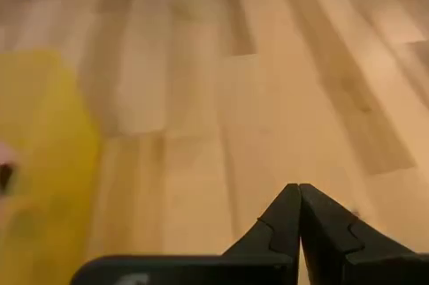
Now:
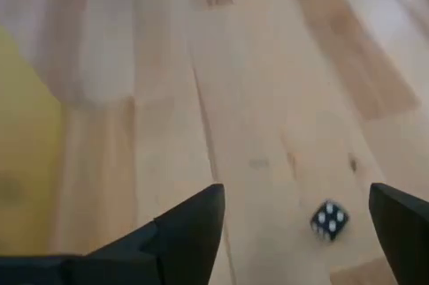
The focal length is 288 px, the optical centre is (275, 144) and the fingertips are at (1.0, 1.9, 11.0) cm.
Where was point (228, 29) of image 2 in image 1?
[251, 77]
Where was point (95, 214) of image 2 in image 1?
[126, 240]
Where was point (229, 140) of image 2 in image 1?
[248, 182]
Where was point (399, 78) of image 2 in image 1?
[398, 139]
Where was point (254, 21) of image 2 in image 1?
[275, 73]
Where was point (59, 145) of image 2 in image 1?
[95, 170]
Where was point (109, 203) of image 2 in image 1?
[138, 230]
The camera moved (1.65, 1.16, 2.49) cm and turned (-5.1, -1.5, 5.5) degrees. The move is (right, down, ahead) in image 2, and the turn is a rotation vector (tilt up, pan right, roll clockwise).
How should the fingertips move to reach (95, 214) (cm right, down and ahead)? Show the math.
Same point in image 1: (126, 240)
Lens distortion: small
With the camera's turn undone = (126, 240) rotated by (5.1, 1.5, -5.5) degrees = (147, 224)
Parallax in x = 147 − 95 = 52 px
Pixels from centre = 147 − 275 = -128 px
Depth = (focal length × move right − pixels from centre × move ahead) / parallax = (288 × 1.65 − (-128) × 2.49) / 52 = (475.2 − (-318.72)) / 52 = 793.92 / 52 = 15.3 cm
Right of the camera = (x − centre x) × depth / focal length = (95 − 275) × 15.3 / 288 = -9.6 cm
Down from the camera = (y − centre y) × depth / focal length = (214 − 144) × 15.3 / 288 = 3.7 cm
Offset = (right, down, depth) − fingertips = (-9.6, 3.7, 15.3) − (1.0, 1.9, 11.0) = (-10.6, 1.8, 4.3) cm
Would closing now pinch that exact spot? no
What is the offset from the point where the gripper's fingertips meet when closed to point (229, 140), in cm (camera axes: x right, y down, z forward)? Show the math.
Same point in image 1: (248, 182)
Lens distortion: small
With the camera's turn undone = (248, 182) rotated by (5.1, 1.5, -5.5) degrees = (258, 158)
Parallax in x = 258 − 229 = 29 px
Pixels from centre = 258 − 275 = -17 px
Depth = (focal length × move right − pixels from centre × move ahead) / parallax = (288 × 1.65 − (-17) × 2.49) / 29 = (475.2 − (-42.33)) / 29 = 517.53 / 29 = 17.8 cm
Right of the camera = (x − centre x) × depth / focal length = (229 − 275) × 17.8 / 288 = -2.8 cm
Down from the camera = (y − centre y) × depth / focal length = (140 − 144) × 17.8 / 288 = -0.2 cm
Offset = (right, down, depth) − fingertips = (-2.8, -0.2, 17.8) − (1.0, 1.9, 11.0) = (-3.8, -2.1, 6.8) cm
Would closing now pinch that exact spot? no
